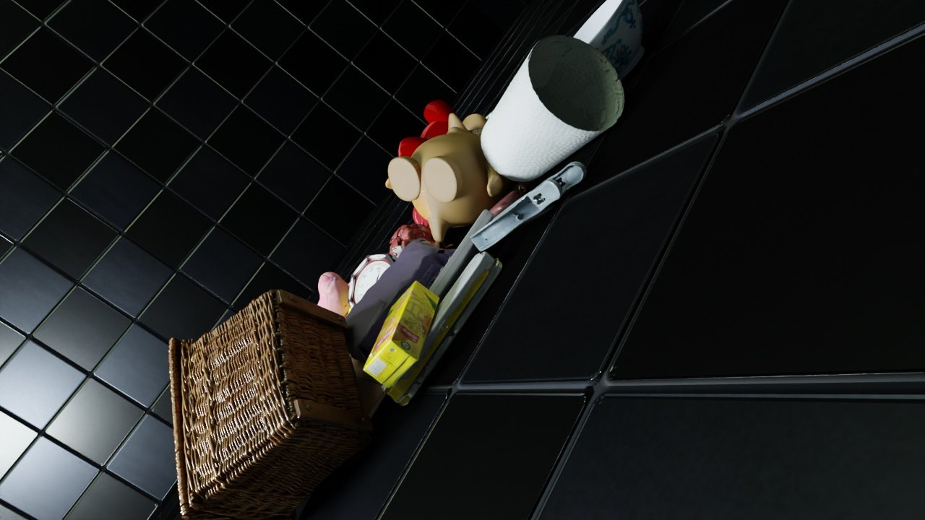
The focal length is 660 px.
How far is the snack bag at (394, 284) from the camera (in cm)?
92.5
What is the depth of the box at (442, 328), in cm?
79.8
